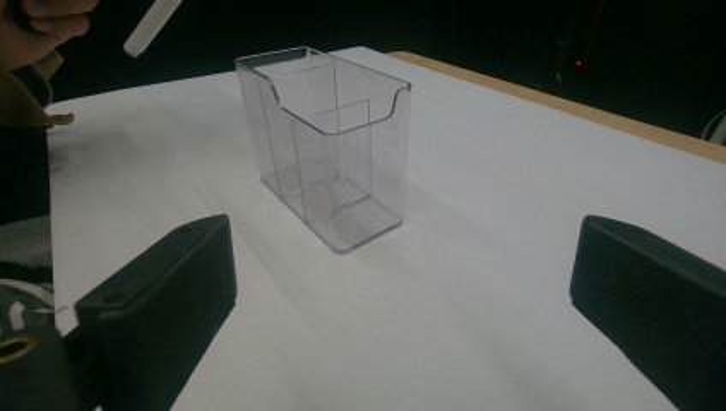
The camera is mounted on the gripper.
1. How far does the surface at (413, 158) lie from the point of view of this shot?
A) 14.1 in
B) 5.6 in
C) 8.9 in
A) 14.1 in
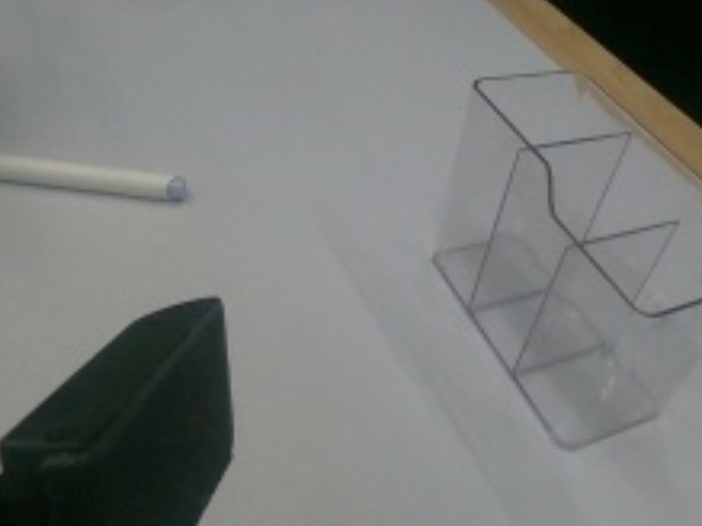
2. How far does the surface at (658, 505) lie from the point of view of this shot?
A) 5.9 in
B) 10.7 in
B) 10.7 in
